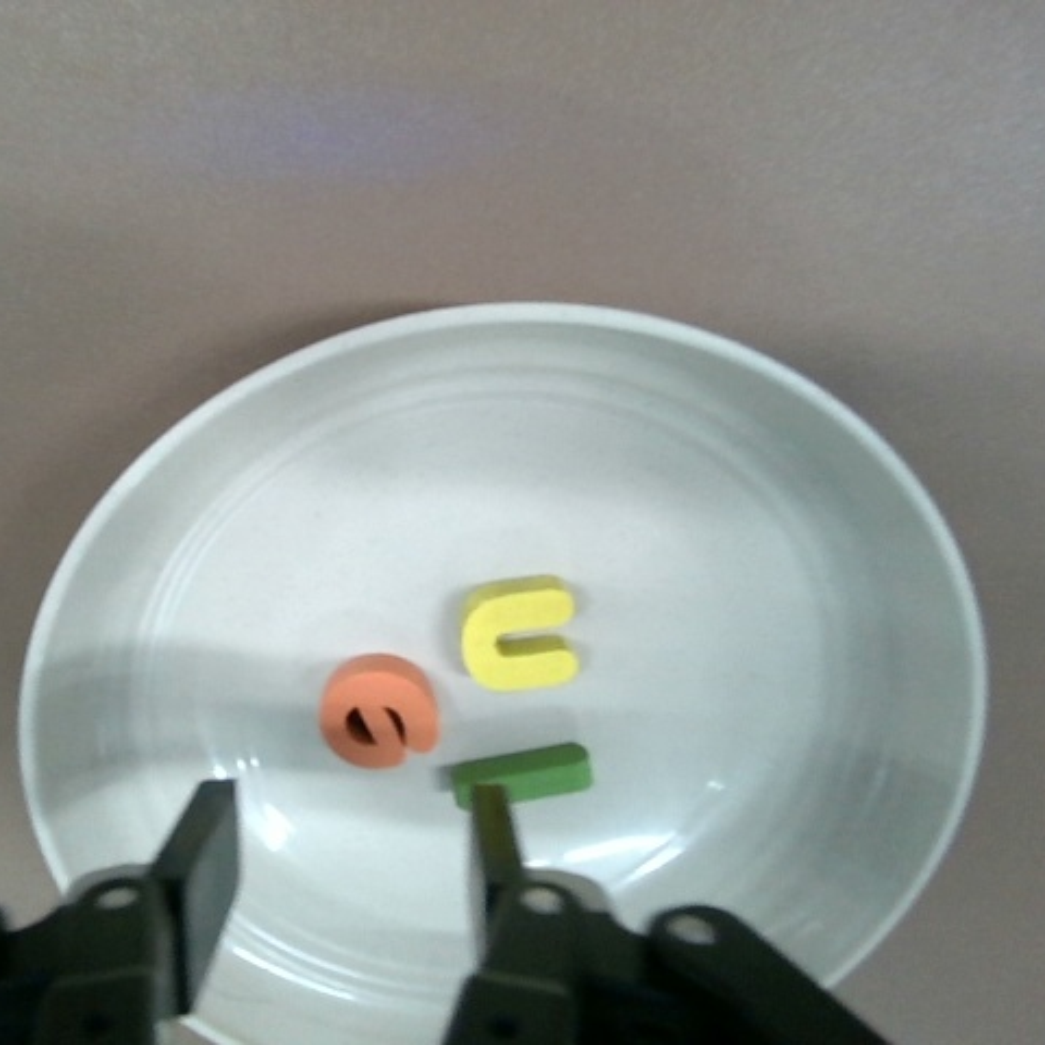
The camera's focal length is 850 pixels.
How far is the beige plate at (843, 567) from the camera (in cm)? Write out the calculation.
Actual span ~ 18.9 cm
Opposite edges: (17, 738), (974, 598)
Span in the image = sqrt((974 - 17)**2 + (738 - 598)**2) = 967 px
Distance from the camera = focal length * actual span / span in the image = 850 * 18.9 / 967 = 16.6 cm
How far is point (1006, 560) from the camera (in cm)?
18.5
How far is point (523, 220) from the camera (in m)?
0.158
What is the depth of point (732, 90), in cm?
15.1
